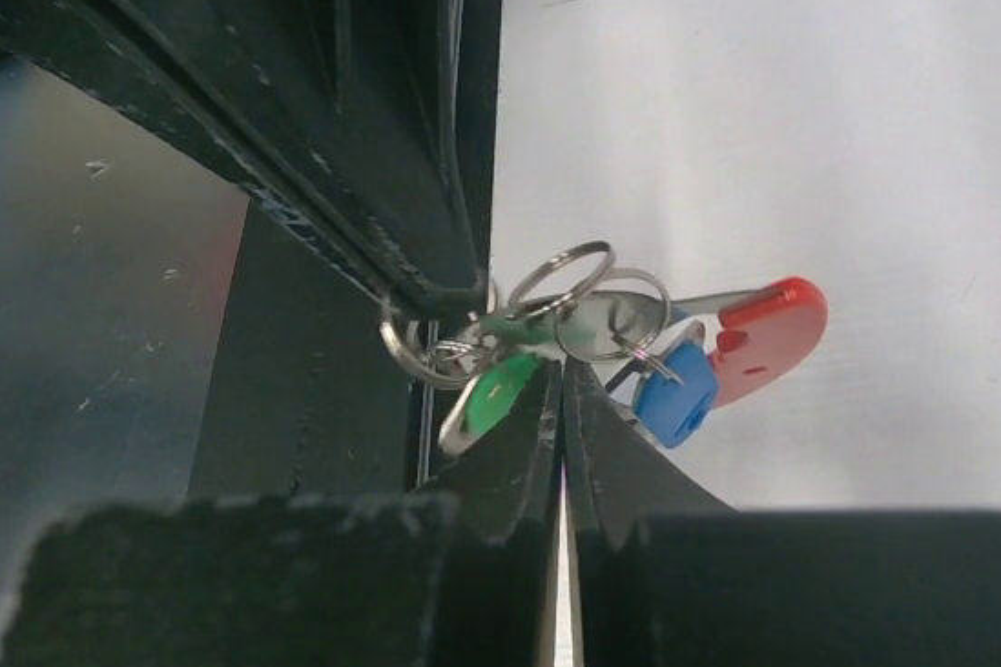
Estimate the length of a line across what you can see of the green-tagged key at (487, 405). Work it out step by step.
Real size ≈ 2.0 cm
Opposite edges: (468, 436), (522, 352)
Size in pixels = √((522 − 468)² + (436 − 352)²) = 100 px
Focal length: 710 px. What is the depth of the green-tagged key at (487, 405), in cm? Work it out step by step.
Depth = focal length × real size ÷ size in pixels = 710 × 2.0 ÷ 100 = 14.2 cm
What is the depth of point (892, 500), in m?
0.258
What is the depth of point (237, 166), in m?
0.116
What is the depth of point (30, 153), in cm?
54.8
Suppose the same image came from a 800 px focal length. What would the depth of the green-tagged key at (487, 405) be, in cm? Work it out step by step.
Depth = focal length × real size ÷ size in pixels = 800 × 2.0 ÷ 100 = 16.0 cm
